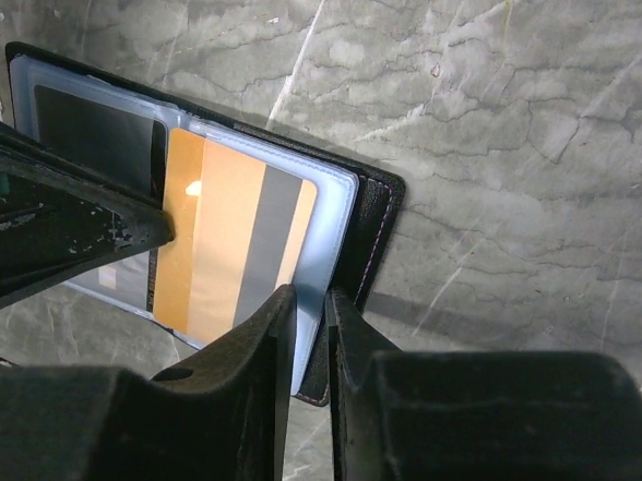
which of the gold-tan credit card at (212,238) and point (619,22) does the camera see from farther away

the gold-tan credit card at (212,238)

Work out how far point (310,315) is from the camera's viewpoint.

15.4 centimetres

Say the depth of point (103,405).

3.3 centimetres

